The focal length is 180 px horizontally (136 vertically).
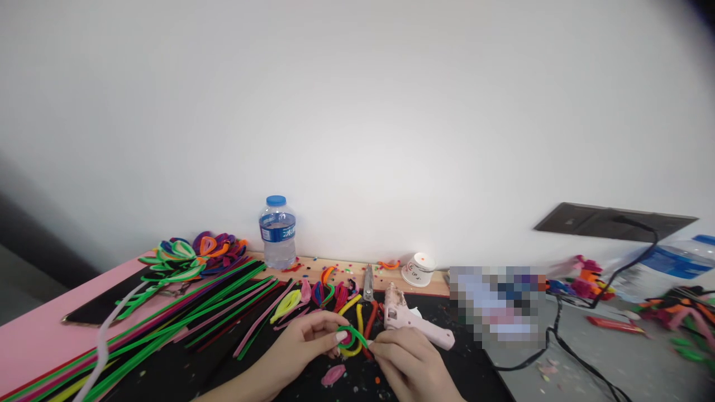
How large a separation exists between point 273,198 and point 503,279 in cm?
55.7

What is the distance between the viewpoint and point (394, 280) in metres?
0.408

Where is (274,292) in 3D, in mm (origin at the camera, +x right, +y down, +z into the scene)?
(-158, 232, 336)

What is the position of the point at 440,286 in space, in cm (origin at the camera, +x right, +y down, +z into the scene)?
(19.1, 26.1, 40.6)

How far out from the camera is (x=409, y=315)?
0.996 feet

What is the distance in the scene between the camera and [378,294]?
366mm

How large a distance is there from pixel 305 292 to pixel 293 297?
2.2cm

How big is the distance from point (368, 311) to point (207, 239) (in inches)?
15.67

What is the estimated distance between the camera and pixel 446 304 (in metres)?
0.359

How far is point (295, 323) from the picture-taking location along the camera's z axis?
246mm

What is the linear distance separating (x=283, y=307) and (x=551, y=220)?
546 mm

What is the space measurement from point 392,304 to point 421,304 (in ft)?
0.260

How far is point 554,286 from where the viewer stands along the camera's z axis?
1.316ft

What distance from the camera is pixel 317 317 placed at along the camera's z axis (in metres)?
0.257

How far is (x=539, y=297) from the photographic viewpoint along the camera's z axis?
1.153 ft

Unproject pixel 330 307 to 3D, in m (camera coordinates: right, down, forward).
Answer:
(-0.050, 0.266, 0.332)

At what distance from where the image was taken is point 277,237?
326mm

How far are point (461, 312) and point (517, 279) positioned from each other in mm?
156
